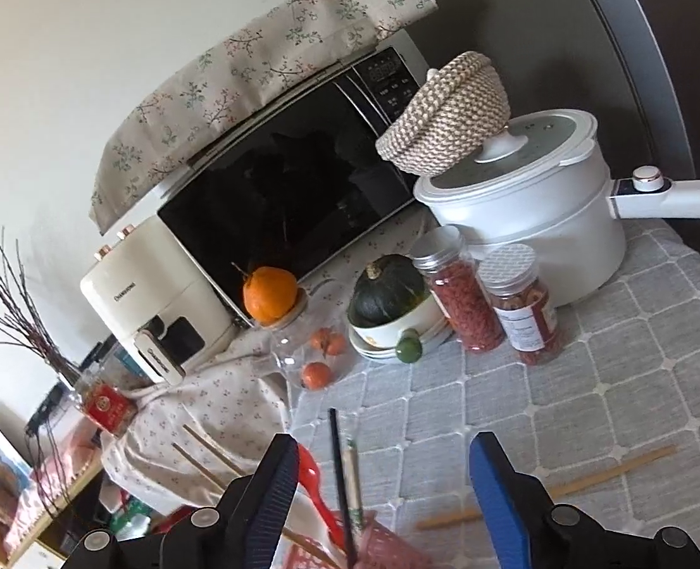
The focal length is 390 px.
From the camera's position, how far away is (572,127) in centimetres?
35.4

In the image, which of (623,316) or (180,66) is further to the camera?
(180,66)

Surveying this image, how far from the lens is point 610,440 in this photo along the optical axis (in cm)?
25.4

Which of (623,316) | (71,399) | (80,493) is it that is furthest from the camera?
(80,493)

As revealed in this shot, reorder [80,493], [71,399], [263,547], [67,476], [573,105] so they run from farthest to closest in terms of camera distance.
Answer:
[80,493] > [67,476] > [71,399] > [573,105] > [263,547]

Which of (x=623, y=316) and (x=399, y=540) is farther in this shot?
(x=623, y=316)

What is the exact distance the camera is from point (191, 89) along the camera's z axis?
1.576 ft

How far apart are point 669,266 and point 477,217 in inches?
9.49

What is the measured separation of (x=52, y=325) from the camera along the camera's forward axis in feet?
2.756

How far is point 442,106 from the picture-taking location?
0.359 metres

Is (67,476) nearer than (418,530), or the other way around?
(418,530)

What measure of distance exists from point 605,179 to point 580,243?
8.1cm

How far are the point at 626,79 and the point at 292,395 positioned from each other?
692 millimetres

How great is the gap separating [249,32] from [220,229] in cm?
30.5

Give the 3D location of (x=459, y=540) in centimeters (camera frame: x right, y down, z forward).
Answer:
(9.0, 21.4, 26.7)

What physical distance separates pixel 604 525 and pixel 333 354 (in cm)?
45.8

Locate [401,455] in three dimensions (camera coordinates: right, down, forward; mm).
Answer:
(53, 180, 382)

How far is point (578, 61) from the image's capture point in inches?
16.68

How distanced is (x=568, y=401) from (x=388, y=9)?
56.2cm

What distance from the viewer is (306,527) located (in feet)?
0.827

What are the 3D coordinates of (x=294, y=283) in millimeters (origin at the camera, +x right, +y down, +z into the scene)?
(-77, -3, 539)

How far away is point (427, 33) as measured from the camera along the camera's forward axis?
2.345 feet

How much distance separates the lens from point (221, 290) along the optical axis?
1.971ft
